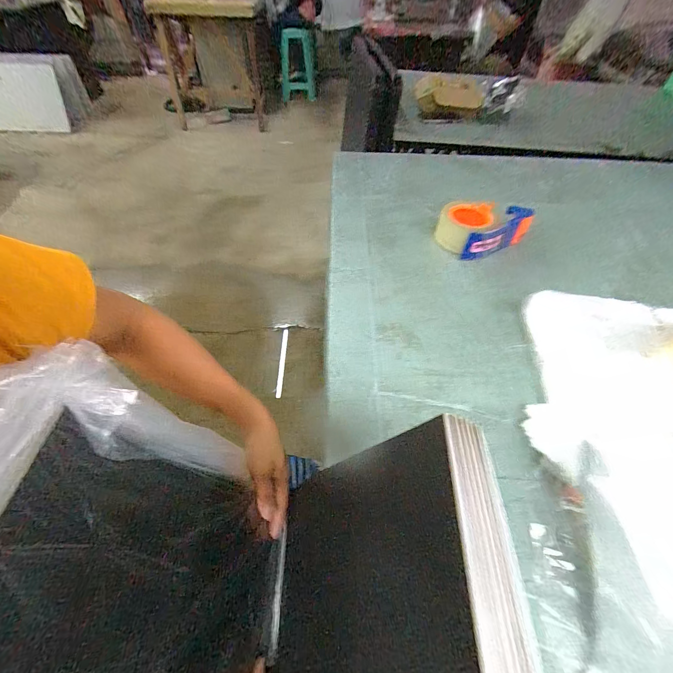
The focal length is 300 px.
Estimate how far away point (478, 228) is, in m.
0.537
